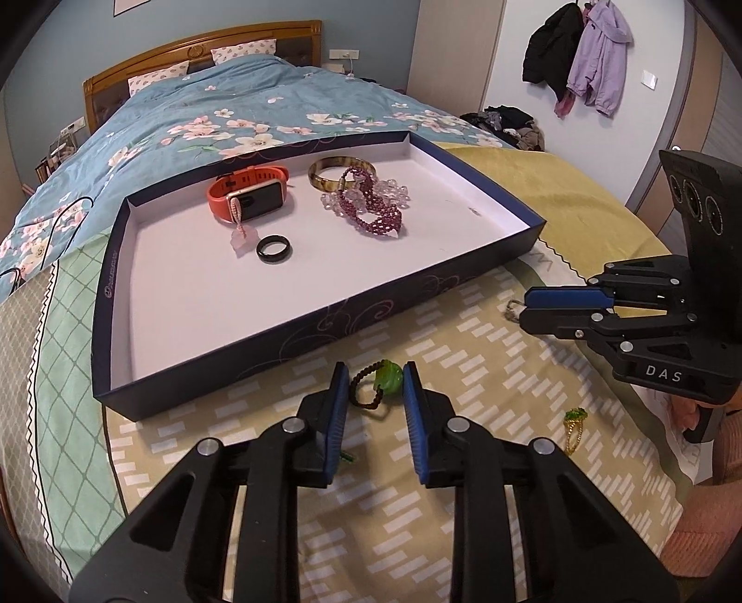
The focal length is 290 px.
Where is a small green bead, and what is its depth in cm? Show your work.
Position in the image: (387, 377)
Edges: (385, 394), (392, 361)
Span in pixels = sqrt((392 - 385)^2 + (394 - 361)^2) = 34 px
Actual span ≈ 1.5 cm
Depth = focal length * actual span / span in pixels = 290 * 1.5 / 34 = 12.8 cm
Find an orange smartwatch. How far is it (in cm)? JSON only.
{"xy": [259, 189], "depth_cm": 18.1}
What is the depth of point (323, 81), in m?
1.078
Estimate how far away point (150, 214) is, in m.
0.184
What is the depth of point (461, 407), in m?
0.125
